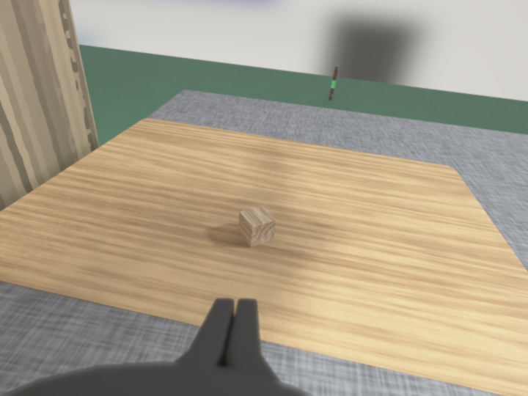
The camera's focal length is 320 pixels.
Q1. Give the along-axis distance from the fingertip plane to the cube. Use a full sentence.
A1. In the pointing direction, the distance still to close between the jaws and the cube is 20.8 cm.

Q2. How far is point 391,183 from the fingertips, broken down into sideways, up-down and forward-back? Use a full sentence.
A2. In the tool frame, point 391,183 is offset from the fingertips by 19.2 cm to the right, 2.3 cm up and 37.2 cm forward.

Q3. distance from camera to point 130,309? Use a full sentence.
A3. The estimated depth of point 130,309 from the camera is 25.2 cm.

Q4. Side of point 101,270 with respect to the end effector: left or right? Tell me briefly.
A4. Relative to my fingers, point 101,270 is on my left.

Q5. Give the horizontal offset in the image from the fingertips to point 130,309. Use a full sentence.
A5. The side-to-side move that centers the gripper on point 130,309 is 9.9 cm to the left.

